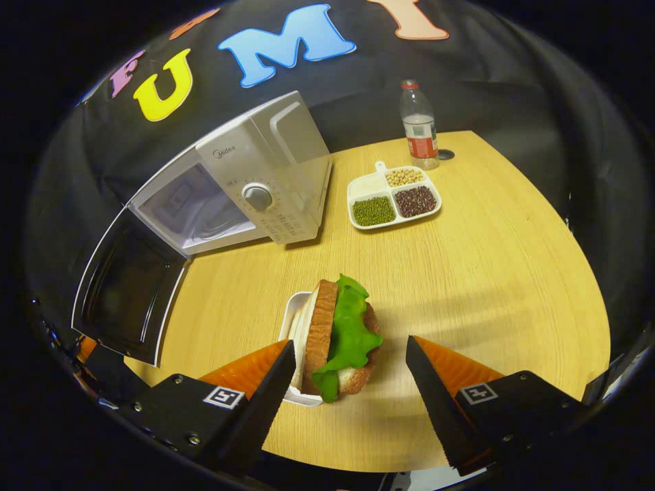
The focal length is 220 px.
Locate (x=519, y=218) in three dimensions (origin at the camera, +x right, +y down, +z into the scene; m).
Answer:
(0.285, -0.049, 0.231)

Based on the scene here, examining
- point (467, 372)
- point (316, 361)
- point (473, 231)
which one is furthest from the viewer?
point (473, 231)

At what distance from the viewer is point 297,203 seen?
302 mm

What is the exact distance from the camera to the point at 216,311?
1.189 feet

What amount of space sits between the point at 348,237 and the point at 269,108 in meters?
0.260

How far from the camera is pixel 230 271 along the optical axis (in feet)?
1.378

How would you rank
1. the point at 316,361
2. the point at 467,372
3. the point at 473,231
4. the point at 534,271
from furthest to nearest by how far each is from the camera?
1. the point at 473,231
2. the point at 534,271
3. the point at 316,361
4. the point at 467,372

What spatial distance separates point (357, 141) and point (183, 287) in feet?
2.081

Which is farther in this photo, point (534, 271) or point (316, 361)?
point (534, 271)

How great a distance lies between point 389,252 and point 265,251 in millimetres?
238

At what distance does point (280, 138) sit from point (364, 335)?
0.966 feet

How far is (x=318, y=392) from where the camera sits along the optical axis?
0.395 feet

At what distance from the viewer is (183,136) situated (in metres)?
0.531

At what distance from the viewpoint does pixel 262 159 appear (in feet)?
0.778

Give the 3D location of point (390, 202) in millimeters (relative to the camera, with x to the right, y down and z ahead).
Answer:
(102, -79, 340)

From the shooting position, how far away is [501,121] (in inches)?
14.43

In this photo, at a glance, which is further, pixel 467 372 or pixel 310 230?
pixel 310 230

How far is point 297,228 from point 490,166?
0.394 m

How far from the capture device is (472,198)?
0.291m

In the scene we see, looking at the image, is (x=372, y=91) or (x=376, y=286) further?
(x=372, y=91)

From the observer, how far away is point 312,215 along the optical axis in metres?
0.342

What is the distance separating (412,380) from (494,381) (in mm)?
156

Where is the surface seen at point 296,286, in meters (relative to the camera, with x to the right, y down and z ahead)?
(-0.048, 0.070, 0.326)
